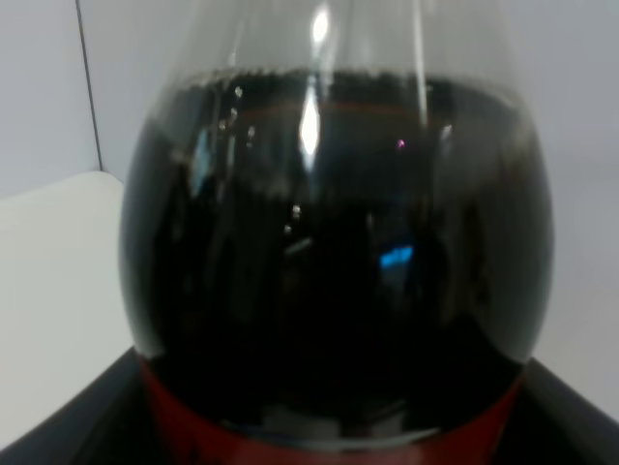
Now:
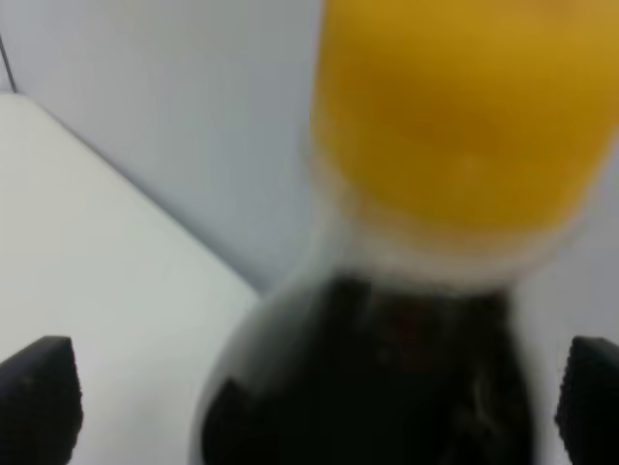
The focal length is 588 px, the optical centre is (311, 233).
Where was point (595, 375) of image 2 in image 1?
on the gripper
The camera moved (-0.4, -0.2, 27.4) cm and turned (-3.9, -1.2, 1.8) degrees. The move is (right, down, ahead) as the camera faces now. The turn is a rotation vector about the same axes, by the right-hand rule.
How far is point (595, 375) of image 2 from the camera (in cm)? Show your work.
Match in image 1: it moves with the camera, so can't triangulate
Depth ≈ 10.9 cm
